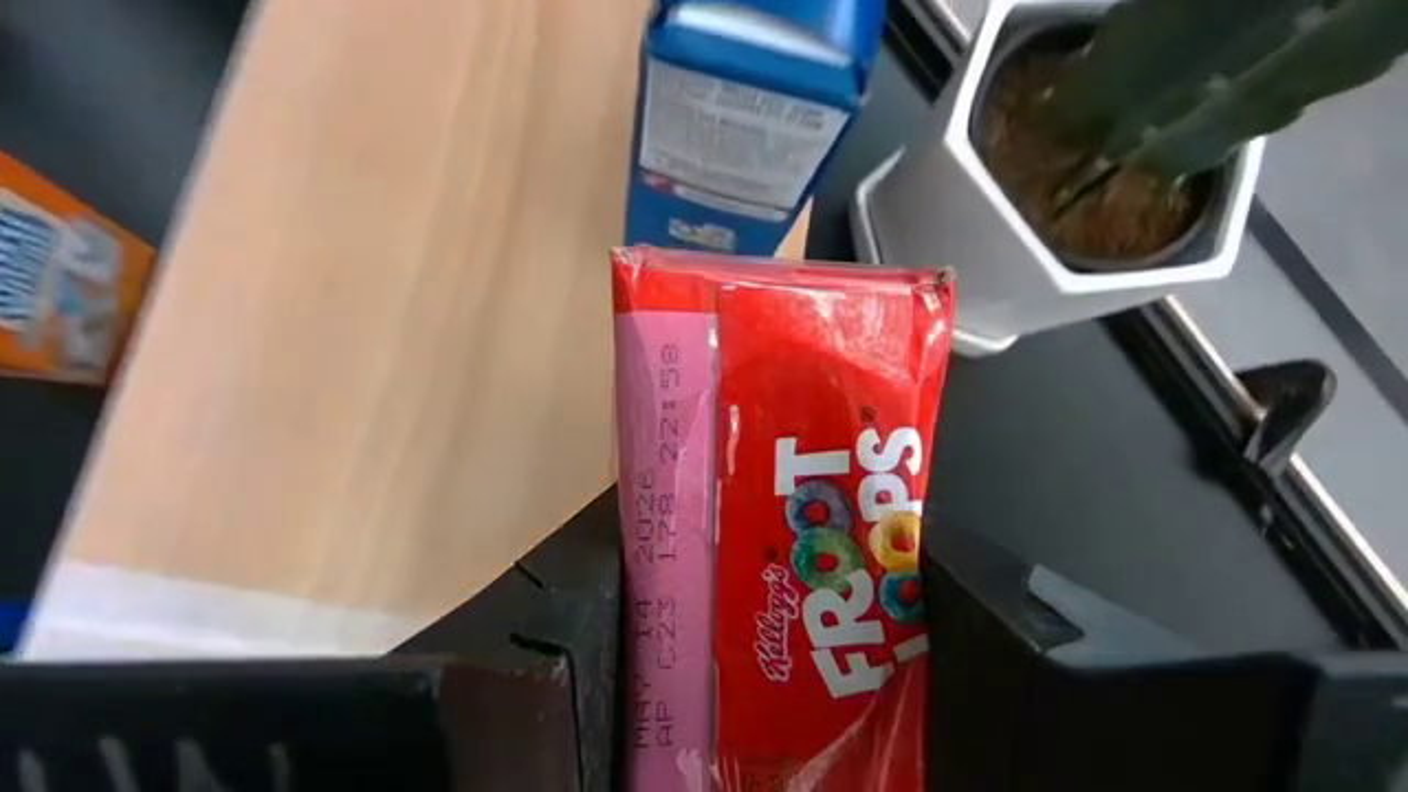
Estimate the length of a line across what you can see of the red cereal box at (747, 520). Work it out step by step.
True size ≈ 3.4 cm
Edge pixels: (623, 520), (918, 520)
Size in pixels = 918 − 623 = 295 px
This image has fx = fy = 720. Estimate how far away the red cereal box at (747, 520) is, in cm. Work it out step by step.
Distance from the camera = focal length × true size / size in pixels = 720 × 3.4 / 295 = 8.3 cm
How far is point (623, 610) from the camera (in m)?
0.081
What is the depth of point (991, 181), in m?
0.266
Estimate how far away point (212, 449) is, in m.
0.209
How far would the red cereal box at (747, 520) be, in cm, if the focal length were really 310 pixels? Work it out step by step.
Distance from the camera = focal length × true size / size in pixels = 310 × 3.4 / 295 = 3.6 cm
